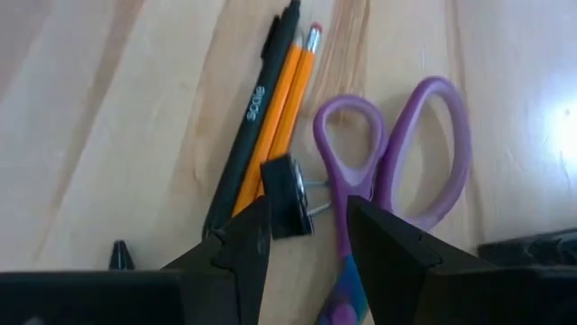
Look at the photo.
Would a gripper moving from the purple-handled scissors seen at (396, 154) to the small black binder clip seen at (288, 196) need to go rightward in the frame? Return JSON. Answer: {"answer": "no"}
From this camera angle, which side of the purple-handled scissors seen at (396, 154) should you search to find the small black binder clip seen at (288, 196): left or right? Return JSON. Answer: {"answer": "left"}
